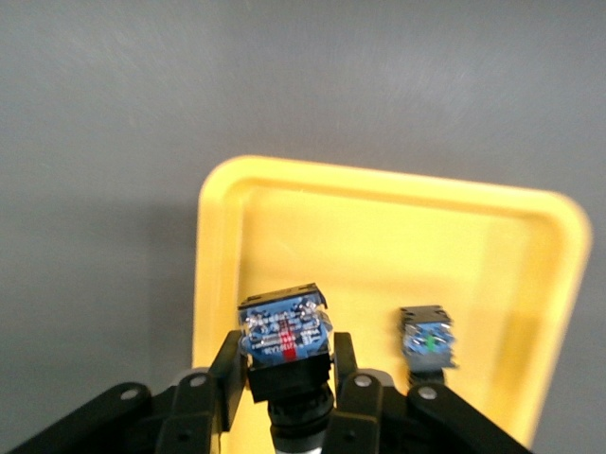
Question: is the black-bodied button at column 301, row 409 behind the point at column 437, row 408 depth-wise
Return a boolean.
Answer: true

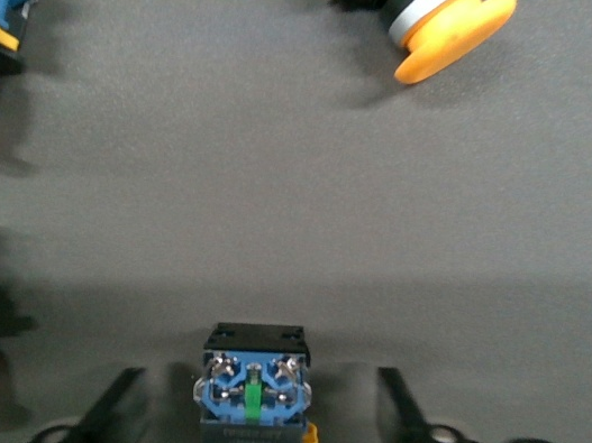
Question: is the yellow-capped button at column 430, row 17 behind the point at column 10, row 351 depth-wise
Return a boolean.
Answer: false

